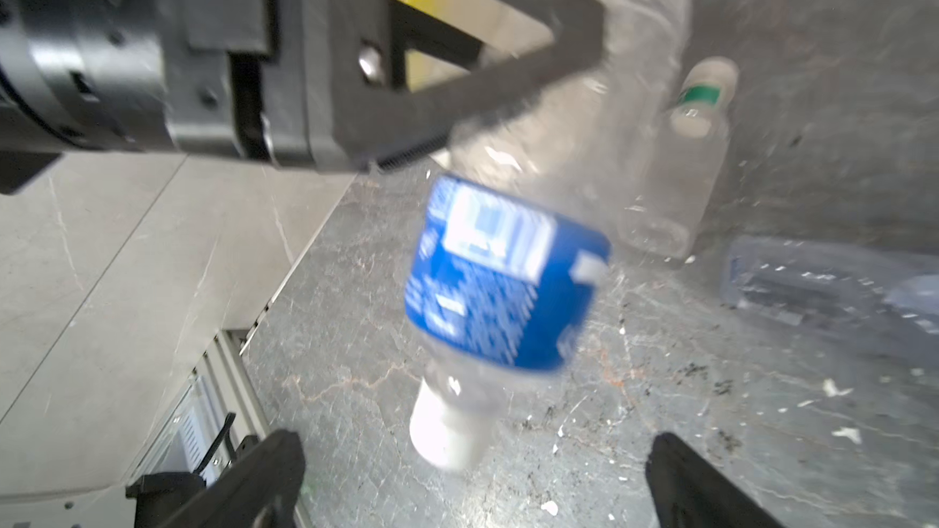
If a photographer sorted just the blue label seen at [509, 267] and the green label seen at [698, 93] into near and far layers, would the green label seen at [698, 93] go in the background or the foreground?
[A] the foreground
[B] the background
B
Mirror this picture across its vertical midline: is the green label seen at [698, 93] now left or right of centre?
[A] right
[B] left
B
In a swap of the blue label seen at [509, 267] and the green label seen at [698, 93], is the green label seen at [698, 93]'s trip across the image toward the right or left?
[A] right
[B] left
B
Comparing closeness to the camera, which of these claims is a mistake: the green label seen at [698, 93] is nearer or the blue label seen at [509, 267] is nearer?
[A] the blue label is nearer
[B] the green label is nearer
B
